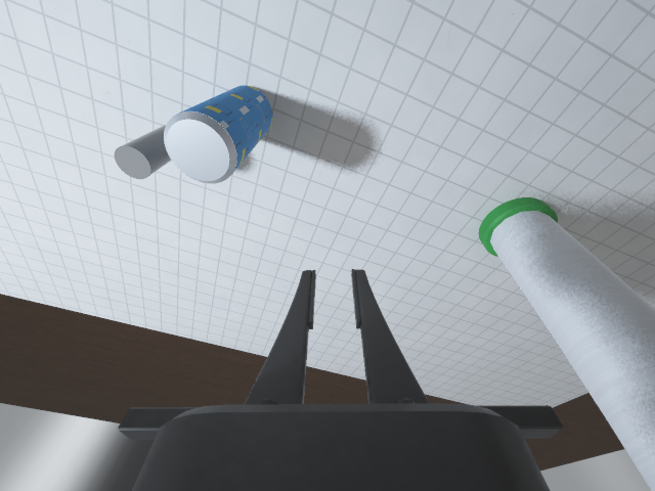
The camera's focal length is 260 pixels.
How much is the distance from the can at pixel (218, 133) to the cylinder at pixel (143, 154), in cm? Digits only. 11.2
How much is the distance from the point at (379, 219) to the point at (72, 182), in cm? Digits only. 43.1
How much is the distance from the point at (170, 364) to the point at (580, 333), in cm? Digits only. 281.4
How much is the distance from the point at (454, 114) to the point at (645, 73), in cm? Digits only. 17.6
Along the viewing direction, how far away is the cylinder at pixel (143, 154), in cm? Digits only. 24.4
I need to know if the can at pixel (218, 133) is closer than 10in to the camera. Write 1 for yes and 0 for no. 1
